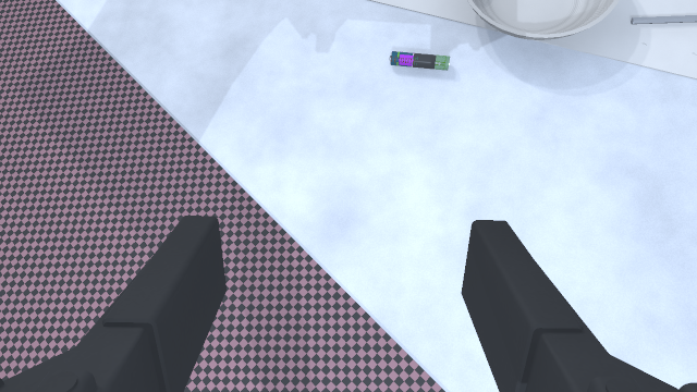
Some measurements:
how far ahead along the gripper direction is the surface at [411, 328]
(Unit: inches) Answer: 4.4 in
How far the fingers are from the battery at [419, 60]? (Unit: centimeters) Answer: 24.3 cm
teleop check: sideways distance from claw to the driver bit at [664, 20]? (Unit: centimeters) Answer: Right: 23.4 cm
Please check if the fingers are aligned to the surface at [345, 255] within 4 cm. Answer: No
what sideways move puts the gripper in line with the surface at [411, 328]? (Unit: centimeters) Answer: Right: 4.0 cm
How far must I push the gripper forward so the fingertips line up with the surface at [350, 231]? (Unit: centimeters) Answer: 15.8 cm
